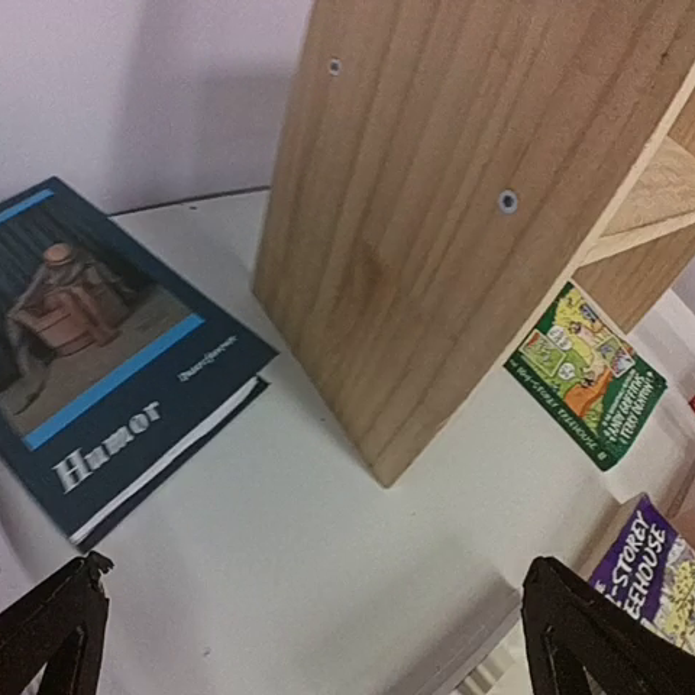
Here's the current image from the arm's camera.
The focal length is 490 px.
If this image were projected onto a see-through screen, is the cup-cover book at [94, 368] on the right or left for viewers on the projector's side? left
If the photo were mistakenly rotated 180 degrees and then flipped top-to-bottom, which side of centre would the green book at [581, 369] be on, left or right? left
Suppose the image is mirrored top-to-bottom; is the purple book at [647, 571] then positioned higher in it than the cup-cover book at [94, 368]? yes
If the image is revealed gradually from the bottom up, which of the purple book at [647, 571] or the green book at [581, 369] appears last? the green book
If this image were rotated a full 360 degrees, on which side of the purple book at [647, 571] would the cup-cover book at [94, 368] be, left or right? left
